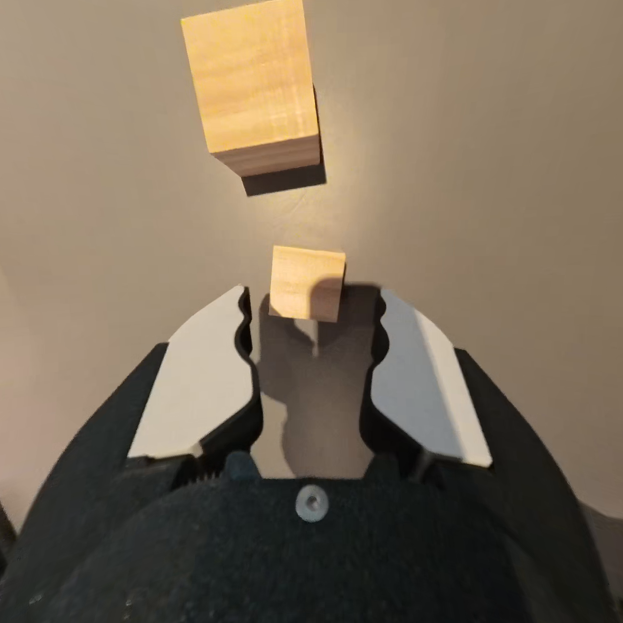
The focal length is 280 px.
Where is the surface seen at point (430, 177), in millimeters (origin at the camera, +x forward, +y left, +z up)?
(171, -74, 83)

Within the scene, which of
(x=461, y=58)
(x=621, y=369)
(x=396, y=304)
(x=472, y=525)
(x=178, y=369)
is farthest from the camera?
(x=621, y=369)

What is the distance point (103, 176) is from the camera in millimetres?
179

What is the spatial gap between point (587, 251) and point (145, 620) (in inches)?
10.13

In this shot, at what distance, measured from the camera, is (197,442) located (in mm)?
63

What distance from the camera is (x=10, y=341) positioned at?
0.693 ft

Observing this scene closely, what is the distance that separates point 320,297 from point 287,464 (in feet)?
0.51

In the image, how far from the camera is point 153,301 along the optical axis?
19.9 centimetres

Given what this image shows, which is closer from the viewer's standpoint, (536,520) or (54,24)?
(536,520)

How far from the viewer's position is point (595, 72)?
15.4 cm

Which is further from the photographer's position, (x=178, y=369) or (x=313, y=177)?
(x=313, y=177)

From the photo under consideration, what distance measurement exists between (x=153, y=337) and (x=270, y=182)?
138mm

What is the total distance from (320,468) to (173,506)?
8.14 inches

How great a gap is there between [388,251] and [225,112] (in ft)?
0.39

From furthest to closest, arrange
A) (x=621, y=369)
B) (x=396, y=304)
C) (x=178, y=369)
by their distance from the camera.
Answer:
(x=621, y=369), (x=396, y=304), (x=178, y=369)

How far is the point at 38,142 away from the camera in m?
0.18

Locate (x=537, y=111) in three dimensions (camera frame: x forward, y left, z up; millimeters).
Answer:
(160, -131, 116)

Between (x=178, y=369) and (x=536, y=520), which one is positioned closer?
(x=536, y=520)

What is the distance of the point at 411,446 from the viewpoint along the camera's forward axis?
0.06 meters

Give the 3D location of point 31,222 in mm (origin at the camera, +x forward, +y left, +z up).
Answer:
(189, 186, 59)

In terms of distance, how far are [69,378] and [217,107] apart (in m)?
0.22

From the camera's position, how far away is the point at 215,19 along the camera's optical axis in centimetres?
11.5

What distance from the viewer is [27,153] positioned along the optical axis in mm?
178
